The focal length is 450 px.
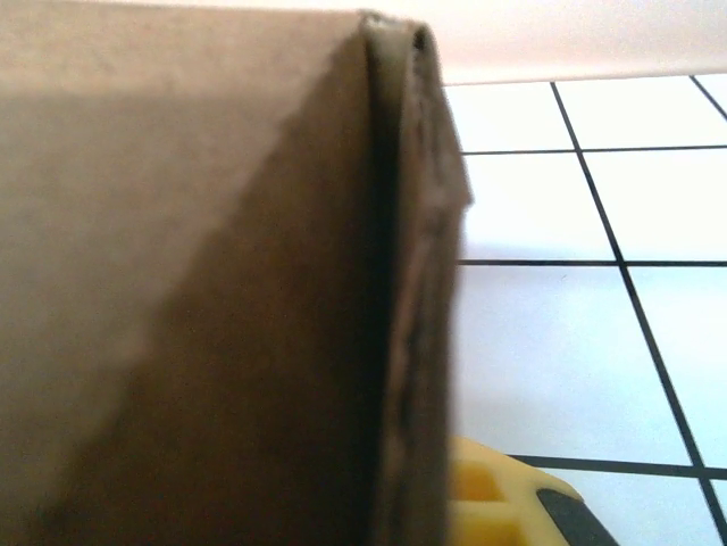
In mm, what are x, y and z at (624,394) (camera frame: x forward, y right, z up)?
(175, 103, -46)

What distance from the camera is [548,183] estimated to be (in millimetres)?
267

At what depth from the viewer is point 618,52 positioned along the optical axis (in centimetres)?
36.2

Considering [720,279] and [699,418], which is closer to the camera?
[699,418]

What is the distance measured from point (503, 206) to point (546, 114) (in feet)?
0.359

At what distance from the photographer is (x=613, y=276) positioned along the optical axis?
0.215 metres

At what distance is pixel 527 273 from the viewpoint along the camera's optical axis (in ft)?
0.729

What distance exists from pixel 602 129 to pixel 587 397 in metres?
0.204

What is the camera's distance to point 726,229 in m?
0.228

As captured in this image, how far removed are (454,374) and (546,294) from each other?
6.4cm

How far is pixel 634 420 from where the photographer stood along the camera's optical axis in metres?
0.168

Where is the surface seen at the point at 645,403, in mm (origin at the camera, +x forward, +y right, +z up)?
(172, 109, -48)

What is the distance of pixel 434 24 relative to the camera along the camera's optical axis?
36.4 centimetres

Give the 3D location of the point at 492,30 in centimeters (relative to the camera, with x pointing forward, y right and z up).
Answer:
(36.2, 10.5, 20.1)

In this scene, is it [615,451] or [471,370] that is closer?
[615,451]

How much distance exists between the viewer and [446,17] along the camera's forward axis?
1.182 feet

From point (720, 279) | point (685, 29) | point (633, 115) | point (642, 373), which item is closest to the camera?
point (642, 373)

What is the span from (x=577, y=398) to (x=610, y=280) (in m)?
0.069

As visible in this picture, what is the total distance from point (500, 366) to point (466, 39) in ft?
0.976

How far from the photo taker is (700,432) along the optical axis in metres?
0.162

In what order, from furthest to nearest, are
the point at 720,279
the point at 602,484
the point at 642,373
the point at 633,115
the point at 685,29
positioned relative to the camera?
the point at 685,29
the point at 633,115
the point at 720,279
the point at 642,373
the point at 602,484
